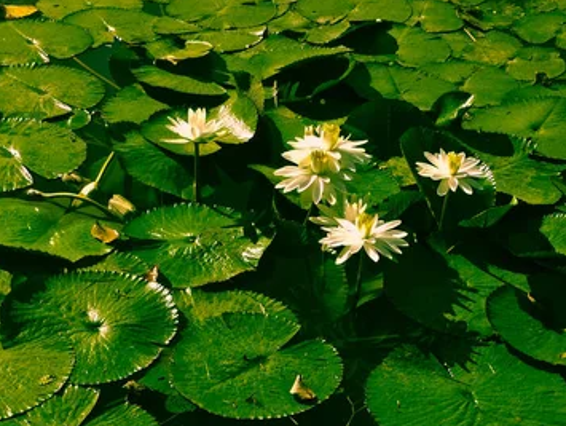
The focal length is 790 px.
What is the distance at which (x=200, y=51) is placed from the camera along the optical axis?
10.2 feet

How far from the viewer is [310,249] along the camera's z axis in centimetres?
228

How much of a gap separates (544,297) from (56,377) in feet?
4.27

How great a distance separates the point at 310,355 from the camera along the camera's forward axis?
6.45ft

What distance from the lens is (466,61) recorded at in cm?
328

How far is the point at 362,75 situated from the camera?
2988 mm

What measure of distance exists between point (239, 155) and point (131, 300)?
68 cm

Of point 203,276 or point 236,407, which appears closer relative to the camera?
point 236,407

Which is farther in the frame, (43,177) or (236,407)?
(43,177)

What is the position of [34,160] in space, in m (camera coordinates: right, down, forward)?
(-0.80, -0.17, 2.59)

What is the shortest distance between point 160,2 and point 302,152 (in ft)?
6.65

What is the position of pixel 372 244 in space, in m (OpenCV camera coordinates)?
(0.21, 0.07, 1.85)

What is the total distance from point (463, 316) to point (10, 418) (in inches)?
45.5

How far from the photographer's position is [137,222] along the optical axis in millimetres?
2337

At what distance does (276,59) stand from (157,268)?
46.7 inches

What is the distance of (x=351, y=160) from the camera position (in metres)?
1.95

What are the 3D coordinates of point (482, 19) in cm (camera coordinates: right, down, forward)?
(95, -92, 374)

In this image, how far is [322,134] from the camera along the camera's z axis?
6.32 ft

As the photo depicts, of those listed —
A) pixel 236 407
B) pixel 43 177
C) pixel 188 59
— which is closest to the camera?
pixel 236 407

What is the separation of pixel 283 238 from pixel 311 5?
1725 mm

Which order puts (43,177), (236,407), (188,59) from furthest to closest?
(188,59), (43,177), (236,407)

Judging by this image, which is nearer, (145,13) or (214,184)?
(214,184)

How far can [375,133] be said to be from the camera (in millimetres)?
2673
